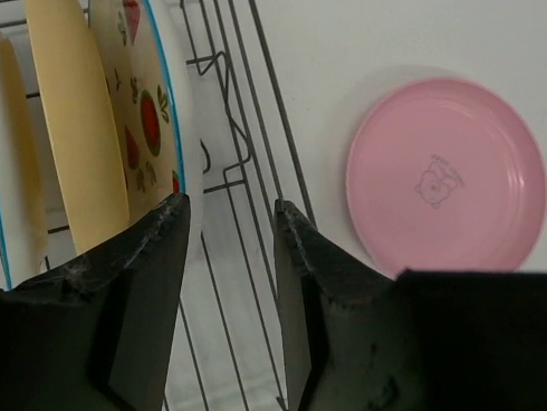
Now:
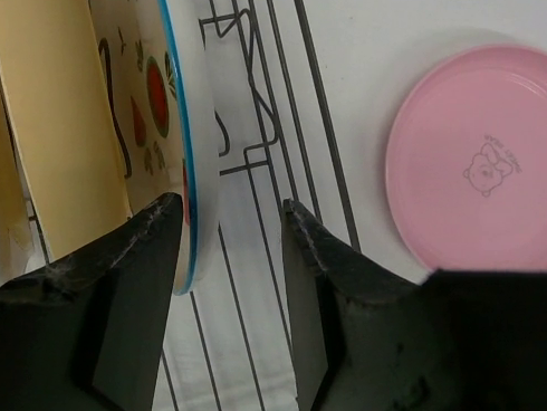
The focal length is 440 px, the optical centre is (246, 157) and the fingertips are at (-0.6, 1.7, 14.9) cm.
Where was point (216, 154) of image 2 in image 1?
[201, 171]
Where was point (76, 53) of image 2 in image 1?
[93, 83]
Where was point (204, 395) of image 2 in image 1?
[193, 398]
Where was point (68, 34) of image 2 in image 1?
[87, 70]
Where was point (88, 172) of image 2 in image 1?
[104, 179]
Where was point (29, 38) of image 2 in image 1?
[62, 74]
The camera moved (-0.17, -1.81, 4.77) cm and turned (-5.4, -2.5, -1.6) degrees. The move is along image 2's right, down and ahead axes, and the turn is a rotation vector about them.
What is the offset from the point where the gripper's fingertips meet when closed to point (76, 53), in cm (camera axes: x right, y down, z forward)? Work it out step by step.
In image 1: (93, 83)
Lens distortion: small
Without the rotation = (93, 83) rotated by (5.4, 2.5, 1.6) degrees = (114, 37)
Shift in x = 114 − 76 = 38 px
Pixels from centre = 114 − 246 = -132 px
Depth = (focal length × move right − pixels from centre × move ahead) ÷ shift = (440 × (-0.17) − (-132) × 4.77) ÷ 38 = (-74.8 − (-629.64)) ÷ 38 = 554.84 ÷ 38 = 14.6 cm
Right of the camera = (x − centre x) × depth ÷ focal length = (76 − 246) × 14.6 ÷ 440 = -5.6 cm
Down from the camera = (y − centre y) × depth ÷ focal length = (53 − 157) × 14.6 ÷ 440 = -3.5 cm
From the fingertips = (right, down, depth) − fingertips = (-5.6, -3.5, 14.6) − (-0.6, 1.7, 14.9) = (-5.0, -5.2, -0.3) cm
Between the fingers? no
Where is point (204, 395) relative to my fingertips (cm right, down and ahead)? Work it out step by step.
In image 1: (193, 398)
Lens distortion: small
Without the rotation = (193, 398) rotated by (5.4, 2.5, 1.6) degrees = (209, 344)
Shift in y = 344 − 395 = -51 px
Pixels from centre = 344 − 157 = 187 px
Depth = (focal length × move down − pixels from centre × move ahead) ÷ shift = (440 × (-1.81) − 187 × 4.77) ÷ (-51) = (-796.4 − 891.99) ÷ (-51) = -1688.39 ÷ (-51) = 33.1 cm
Right of the camera ≈ -3.2 cm
Down from the camera ≈ 18.1 cm
From the fingertips = (right, down, depth) − fingertips = (-3.2, 18.1, 33.1) − (-0.6, 1.7, 14.9) = (-2.6, 16.4, 18.2) cm
Between the fingers? no
